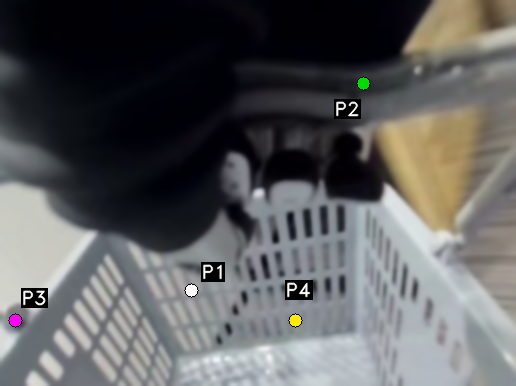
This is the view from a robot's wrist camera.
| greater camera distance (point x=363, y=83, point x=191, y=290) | point x=191, y=290 |
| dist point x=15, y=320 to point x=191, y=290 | 167 mm |
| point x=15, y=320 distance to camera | 184 mm |
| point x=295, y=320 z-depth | 338 mm |
